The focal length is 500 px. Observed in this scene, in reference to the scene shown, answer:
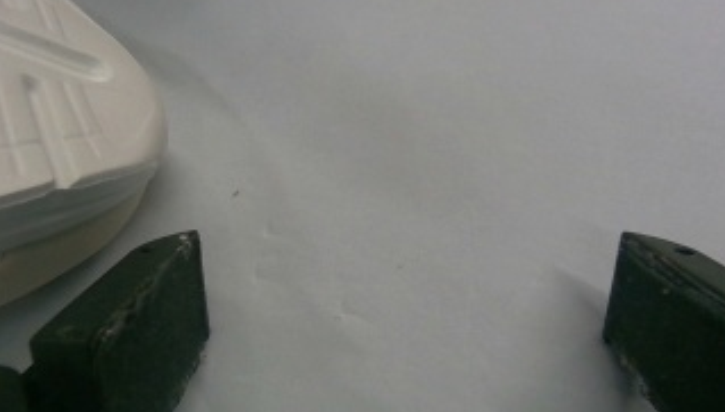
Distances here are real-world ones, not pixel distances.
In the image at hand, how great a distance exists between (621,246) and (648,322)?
13mm

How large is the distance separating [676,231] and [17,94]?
13.5cm

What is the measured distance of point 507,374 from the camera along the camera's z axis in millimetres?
99

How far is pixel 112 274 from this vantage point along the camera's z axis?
74 mm

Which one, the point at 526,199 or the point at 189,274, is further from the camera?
the point at 526,199

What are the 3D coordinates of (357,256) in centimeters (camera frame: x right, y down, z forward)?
(-0.1, 1.1, 11.1)

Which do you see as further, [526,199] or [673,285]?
[526,199]

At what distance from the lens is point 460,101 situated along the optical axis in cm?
13.3

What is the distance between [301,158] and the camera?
4.89 inches

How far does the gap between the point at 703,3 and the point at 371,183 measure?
119 millimetres

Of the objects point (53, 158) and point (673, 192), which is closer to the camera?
point (53, 158)

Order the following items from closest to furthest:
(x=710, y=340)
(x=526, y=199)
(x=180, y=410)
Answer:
(x=710, y=340) < (x=180, y=410) < (x=526, y=199)

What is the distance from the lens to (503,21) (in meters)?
0.15

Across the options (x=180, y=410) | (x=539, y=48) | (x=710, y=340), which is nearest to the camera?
(x=710, y=340)

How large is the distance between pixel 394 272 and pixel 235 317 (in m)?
0.04

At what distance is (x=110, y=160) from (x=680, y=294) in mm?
92

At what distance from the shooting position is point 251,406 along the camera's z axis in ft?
0.31

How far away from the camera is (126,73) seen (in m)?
0.10

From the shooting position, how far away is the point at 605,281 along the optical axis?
0.11m

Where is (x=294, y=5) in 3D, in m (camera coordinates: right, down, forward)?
(-0.021, -0.060, 0.152)

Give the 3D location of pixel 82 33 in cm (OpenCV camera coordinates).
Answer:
(-5.8, -3.6, 10.3)

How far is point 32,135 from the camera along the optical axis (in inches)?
2.98

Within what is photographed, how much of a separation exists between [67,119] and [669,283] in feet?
0.33
